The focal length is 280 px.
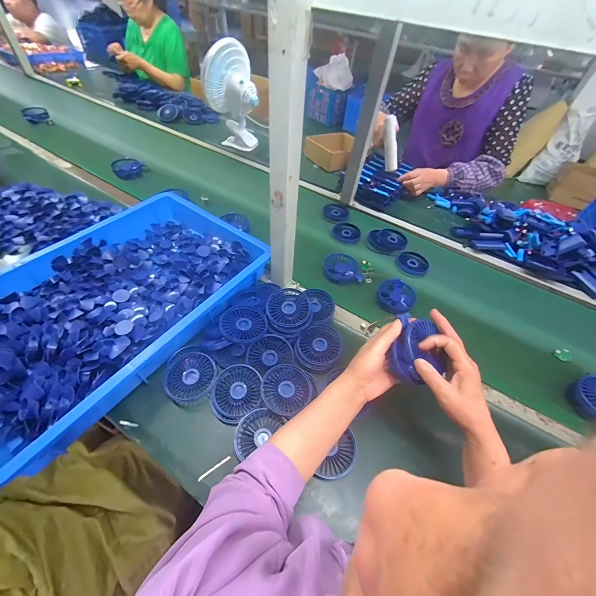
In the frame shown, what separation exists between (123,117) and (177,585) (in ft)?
4.967

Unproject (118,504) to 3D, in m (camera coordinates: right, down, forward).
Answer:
(-0.520, 0.601, 0.803)

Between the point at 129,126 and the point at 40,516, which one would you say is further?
the point at 129,126

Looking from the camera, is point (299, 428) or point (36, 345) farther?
point (36, 345)

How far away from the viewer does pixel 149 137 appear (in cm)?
117.5

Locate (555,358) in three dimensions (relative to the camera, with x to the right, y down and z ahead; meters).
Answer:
(0.554, 0.131, 0.596)

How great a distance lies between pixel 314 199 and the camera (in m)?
0.897

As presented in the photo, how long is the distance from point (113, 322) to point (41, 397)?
0.151 metres

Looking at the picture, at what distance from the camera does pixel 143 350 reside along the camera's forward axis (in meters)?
0.489

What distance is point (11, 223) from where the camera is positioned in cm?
68.4

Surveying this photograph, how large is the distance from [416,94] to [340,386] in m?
1.128

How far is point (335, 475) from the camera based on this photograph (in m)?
0.430

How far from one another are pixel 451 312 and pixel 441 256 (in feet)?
0.600

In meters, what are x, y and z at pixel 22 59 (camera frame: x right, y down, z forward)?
(-1.325, -1.146, 1.332)

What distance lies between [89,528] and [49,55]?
212.1cm

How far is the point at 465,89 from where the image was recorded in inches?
35.29

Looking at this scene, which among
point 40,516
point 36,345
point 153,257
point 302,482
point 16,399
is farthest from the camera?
point 40,516

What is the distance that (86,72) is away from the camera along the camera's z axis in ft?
5.153

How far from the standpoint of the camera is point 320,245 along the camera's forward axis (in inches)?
29.97

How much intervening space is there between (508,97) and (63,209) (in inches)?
51.59

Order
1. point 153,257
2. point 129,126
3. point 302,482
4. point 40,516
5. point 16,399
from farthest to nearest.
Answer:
point 129,126, point 40,516, point 153,257, point 16,399, point 302,482

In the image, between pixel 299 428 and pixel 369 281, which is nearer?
pixel 299 428

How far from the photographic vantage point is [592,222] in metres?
1.278
